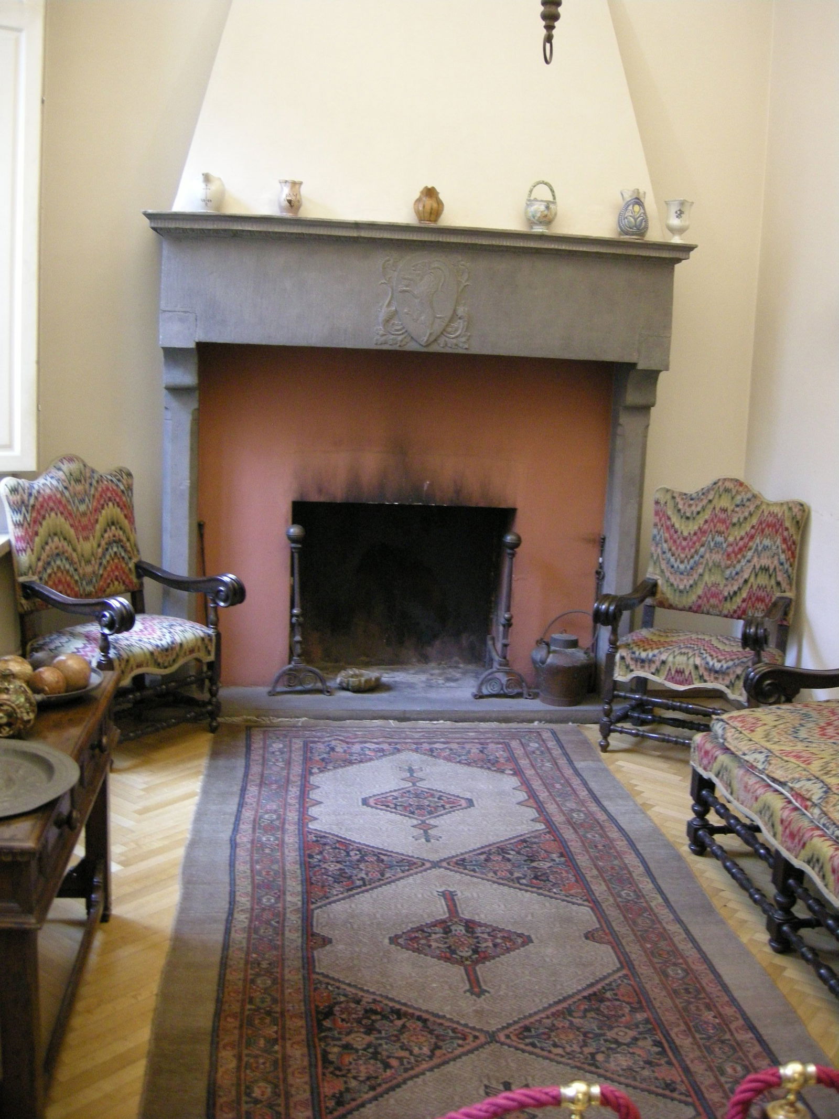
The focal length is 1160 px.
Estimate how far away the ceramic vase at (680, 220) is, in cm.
497.5
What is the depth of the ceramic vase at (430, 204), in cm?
483.4
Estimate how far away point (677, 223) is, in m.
4.913
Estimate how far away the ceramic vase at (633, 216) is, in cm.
494.4
